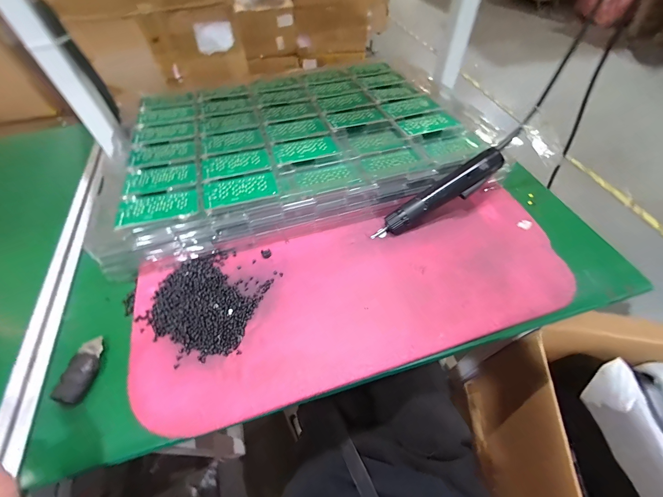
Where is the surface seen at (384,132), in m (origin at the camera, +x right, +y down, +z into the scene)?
(0.099, -0.217, 0.535)

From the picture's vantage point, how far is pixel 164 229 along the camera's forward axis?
0.382 metres

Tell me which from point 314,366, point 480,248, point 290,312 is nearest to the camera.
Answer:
point 314,366

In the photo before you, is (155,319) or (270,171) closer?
(155,319)

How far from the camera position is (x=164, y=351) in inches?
14.00

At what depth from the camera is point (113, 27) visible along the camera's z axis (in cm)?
78.2

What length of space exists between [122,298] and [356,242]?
351mm

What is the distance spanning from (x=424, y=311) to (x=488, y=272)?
12.4 centimetres

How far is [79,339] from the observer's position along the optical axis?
0.369 meters

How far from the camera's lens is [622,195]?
4.812ft

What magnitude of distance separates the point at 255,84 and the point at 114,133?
30.6 centimetres

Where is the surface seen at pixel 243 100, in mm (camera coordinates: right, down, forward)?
(-187, -315, 610)

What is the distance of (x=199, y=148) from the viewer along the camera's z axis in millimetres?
499

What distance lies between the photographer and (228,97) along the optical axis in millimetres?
619

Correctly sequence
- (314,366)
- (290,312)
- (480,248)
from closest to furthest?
(314,366)
(290,312)
(480,248)

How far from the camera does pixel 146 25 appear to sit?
82.6cm

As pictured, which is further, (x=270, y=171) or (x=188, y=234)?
(x=270, y=171)

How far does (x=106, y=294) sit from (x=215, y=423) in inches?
9.92

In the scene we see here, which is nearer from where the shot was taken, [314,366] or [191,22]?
[314,366]

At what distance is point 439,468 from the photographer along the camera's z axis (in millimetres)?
394

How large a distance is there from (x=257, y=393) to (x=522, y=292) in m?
0.371

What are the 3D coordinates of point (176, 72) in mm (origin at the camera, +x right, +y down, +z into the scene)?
(-503, -575, 935)

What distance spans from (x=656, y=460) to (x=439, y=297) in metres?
0.547
